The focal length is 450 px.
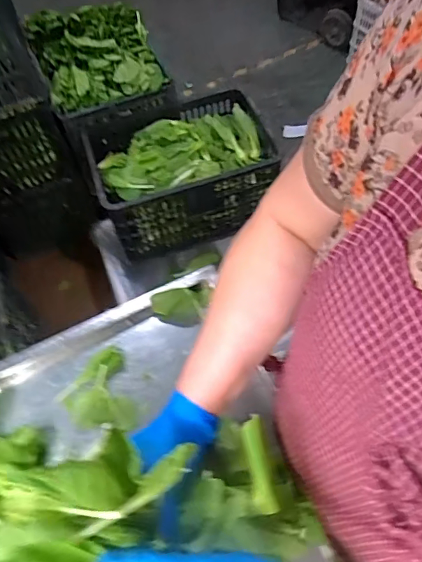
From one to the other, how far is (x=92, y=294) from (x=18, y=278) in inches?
9.09

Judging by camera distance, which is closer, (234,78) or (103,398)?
(103,398)

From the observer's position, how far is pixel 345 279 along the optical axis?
0.948 feet

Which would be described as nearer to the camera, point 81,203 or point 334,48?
point 81,203

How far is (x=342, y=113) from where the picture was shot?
11.65 inches

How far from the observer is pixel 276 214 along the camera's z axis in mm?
424

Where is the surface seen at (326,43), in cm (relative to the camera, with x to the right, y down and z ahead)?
(53.1, -109.7, 208.4)

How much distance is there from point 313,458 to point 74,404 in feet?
1.12

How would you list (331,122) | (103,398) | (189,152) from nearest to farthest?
(331,122) → (103,398) → (189,152)

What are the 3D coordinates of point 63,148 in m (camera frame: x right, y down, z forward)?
(-0.430, -0.388, 1.316)

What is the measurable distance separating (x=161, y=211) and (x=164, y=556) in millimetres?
945

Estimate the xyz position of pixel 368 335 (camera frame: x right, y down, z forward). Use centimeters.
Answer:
(9.7, 3.4, 27.9)

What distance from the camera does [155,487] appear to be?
1.138 feet

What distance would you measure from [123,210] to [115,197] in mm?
80

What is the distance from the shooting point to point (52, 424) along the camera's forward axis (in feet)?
2.00

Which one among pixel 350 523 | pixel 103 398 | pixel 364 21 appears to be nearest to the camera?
pixel 350 523

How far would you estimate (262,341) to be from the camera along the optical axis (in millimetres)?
431

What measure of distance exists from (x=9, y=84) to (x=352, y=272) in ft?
3.63

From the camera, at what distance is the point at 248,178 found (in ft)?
3.88

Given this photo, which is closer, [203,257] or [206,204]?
[206,204]

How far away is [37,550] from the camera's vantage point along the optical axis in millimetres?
300

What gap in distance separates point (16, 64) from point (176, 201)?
492mm

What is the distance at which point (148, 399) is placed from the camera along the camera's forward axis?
61.3 centimetres
